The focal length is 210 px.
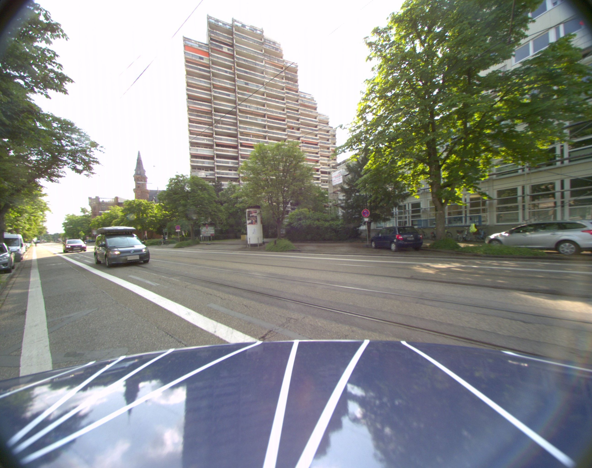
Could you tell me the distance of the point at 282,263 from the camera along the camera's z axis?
33.5 ft

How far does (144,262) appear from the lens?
11.3 meters

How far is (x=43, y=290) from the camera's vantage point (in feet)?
24.3

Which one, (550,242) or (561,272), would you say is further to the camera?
(550,242)

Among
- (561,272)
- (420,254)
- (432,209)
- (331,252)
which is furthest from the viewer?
(432,209)

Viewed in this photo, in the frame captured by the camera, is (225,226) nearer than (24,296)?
No

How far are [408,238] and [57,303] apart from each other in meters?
13.5

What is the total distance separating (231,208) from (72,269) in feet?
96.3

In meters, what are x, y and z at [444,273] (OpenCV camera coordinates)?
(5.12, 1.28, 7.23)

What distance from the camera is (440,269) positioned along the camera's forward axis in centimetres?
783

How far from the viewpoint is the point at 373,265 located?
9.77 m

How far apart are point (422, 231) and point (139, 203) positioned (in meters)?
54.4

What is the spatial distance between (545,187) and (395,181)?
14.8 meters

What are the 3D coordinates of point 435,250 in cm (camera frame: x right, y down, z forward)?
(823, 82, 1237)

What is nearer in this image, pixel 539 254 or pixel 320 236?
pixel 539 254

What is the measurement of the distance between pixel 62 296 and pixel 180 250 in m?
18.3

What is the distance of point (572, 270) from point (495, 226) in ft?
41.8

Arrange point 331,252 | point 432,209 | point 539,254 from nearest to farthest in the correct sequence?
point 539,254 → point 331,252 → point 432,209

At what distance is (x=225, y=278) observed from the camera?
7473 millimetres

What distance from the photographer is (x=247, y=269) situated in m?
9.12

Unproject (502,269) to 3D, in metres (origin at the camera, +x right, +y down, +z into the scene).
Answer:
(7.25, 1.19, 7.35)

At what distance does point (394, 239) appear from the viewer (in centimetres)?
1168

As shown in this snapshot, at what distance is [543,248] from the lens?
29.1ft
